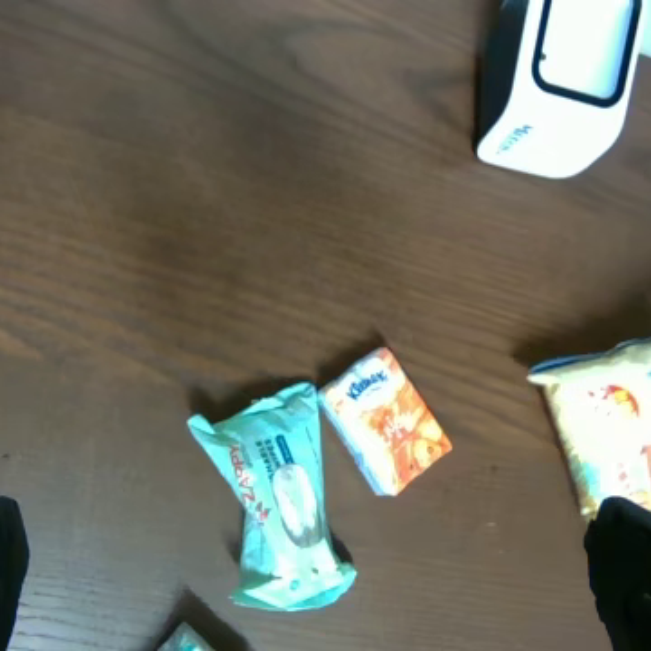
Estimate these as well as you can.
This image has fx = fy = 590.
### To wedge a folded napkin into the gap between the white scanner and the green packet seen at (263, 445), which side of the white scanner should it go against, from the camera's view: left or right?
left

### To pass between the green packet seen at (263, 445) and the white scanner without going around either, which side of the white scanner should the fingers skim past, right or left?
left

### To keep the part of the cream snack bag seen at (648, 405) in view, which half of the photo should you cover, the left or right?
left

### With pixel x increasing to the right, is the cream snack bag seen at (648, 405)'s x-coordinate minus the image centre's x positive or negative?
positive

